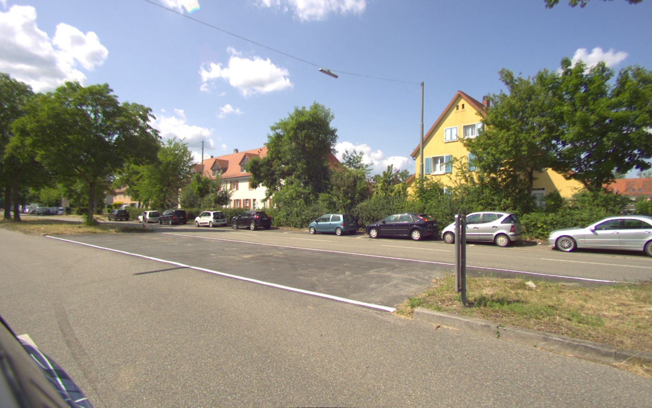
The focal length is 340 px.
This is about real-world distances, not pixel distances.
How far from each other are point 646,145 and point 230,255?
18.1 meters

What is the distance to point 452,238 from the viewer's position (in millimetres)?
16933

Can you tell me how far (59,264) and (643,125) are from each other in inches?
799

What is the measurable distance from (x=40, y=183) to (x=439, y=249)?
138ft

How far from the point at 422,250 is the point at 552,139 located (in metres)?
12.4

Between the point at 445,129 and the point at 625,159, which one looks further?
the point at 445,129

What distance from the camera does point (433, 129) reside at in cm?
2964

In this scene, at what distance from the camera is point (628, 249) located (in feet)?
41.1

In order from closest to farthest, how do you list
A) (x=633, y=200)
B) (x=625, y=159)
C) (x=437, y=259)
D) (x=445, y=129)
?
(x=437, y=259) → (x=633, y=200) → (x=625, y=159) → (x=445, y=129)

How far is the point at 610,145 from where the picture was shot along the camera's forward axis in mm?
14272

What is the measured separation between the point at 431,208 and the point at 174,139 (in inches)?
1542

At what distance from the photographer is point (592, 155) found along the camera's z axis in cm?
1698

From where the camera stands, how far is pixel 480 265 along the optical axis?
9150 mm

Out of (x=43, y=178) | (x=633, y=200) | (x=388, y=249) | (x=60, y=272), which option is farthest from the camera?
(x=43, y=178)

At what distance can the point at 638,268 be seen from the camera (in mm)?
8870

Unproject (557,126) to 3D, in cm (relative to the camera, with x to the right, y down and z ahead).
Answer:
(1108, -347, 1587)

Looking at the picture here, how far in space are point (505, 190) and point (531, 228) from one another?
240 centimetres

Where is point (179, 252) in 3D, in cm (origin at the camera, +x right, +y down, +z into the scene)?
(-470, 161, 1125)

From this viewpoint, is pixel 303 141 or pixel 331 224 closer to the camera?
pixel 331 224

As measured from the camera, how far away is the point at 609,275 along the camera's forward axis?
7.65 meters

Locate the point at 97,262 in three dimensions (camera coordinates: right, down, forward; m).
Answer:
(-5.95, 1.55, 9.04)

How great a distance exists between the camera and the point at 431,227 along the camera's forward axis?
1813 cm

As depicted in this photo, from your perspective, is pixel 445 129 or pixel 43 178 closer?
pixel 445 129
